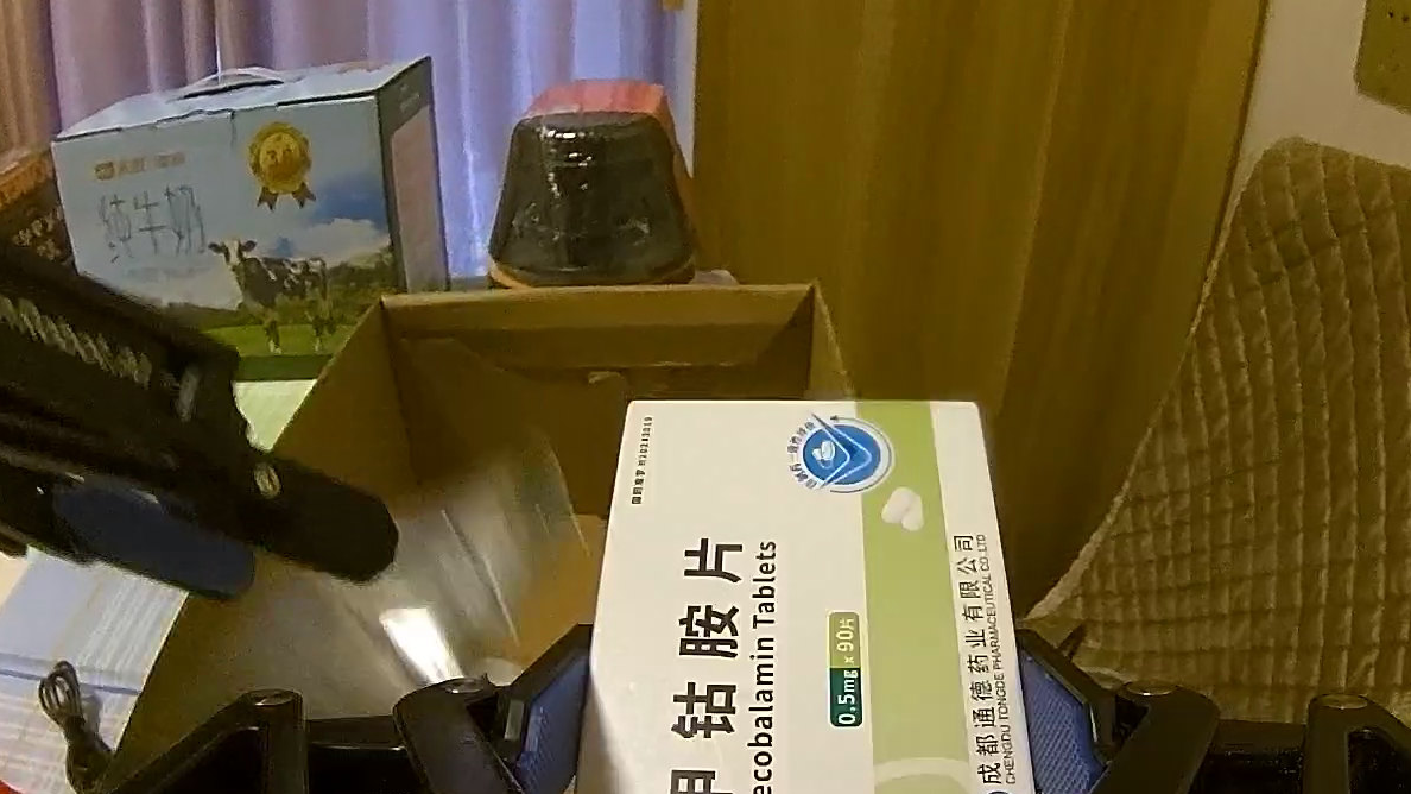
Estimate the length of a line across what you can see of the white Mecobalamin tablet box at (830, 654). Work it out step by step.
Physical size ~ 6.3 cm
Edges: (593, 648), (1017, 660)
Size in pixels = sqrt((1017 - 593)**2 + (660 - 648)**2) = 424 px
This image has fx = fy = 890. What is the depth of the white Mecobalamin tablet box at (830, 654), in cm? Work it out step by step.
Depth = focal length * physical size / size in pixels = 890 * 6.3 / 424 = 13.2 cm
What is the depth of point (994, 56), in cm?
68.5
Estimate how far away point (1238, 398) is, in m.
0.681
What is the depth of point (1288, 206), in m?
0.614
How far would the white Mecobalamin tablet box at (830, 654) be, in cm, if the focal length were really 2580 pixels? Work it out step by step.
Depth = focal length * physical size / size in pixels = 2580 * 6.3 / 424 = 38.3 cm
